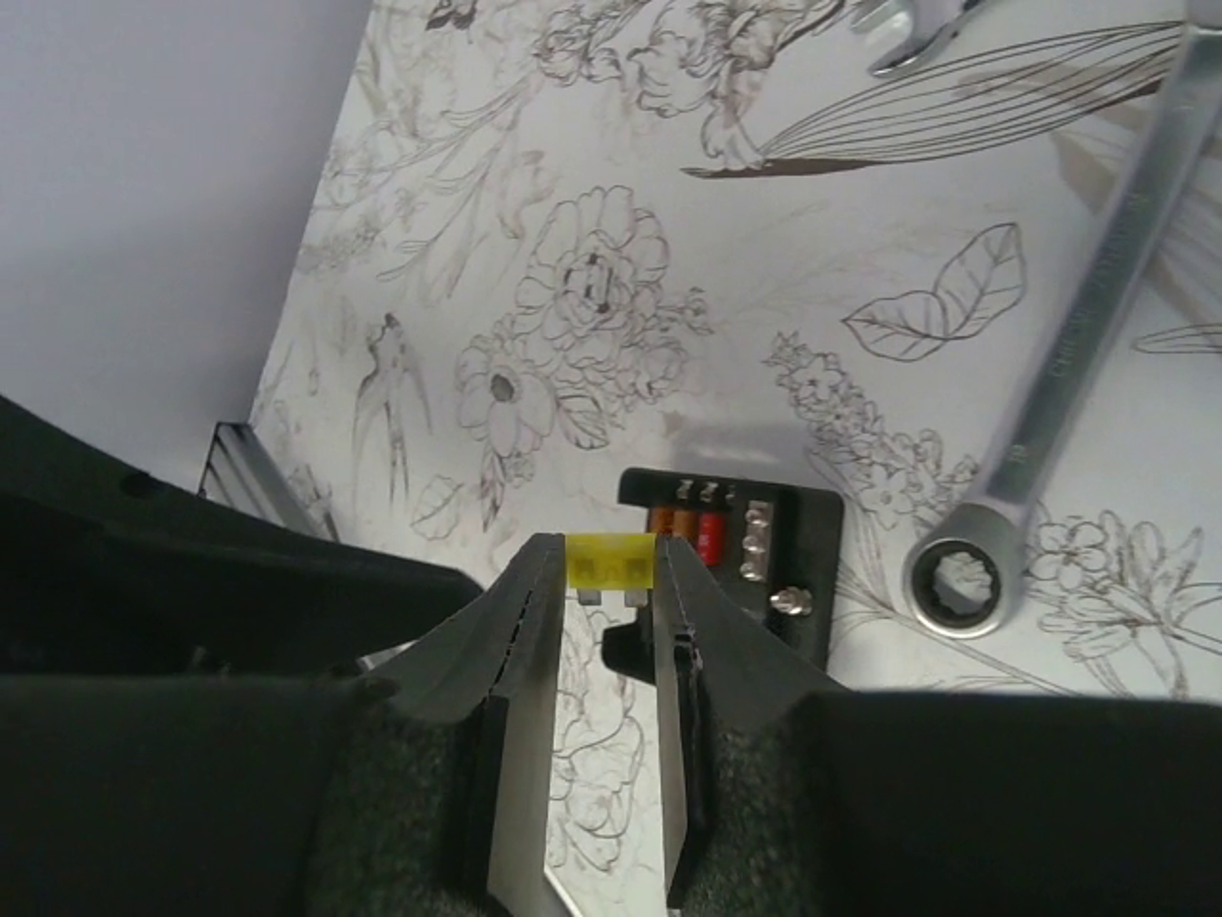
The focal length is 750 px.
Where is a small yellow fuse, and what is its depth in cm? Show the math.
Location: (604, 562)
Endpoints: (610, 535), (610, 589)
Apparent span = 589 − 535 = 54 px
True span ≈ 1.1 cm
Depth = focal length × true span / apparent span = 750 × 1.1 / 54 = 15.3 cm
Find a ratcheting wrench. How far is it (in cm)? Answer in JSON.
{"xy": [927, 39], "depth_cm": 27.3}
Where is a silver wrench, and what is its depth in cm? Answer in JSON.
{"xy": [986, 526], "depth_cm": 23.8}
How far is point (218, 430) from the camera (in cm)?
70.9
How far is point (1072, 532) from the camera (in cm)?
23.1
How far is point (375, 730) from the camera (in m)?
0.033
